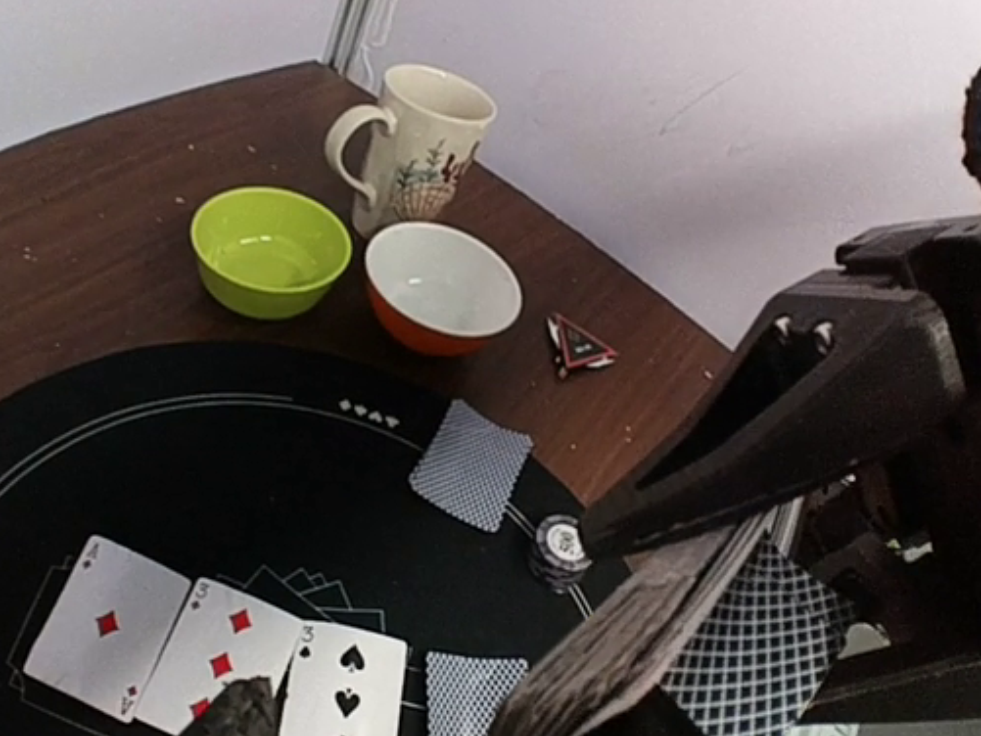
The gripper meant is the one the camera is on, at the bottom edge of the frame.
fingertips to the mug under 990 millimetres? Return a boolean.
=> True
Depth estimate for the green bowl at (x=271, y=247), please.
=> 483 millimetres.
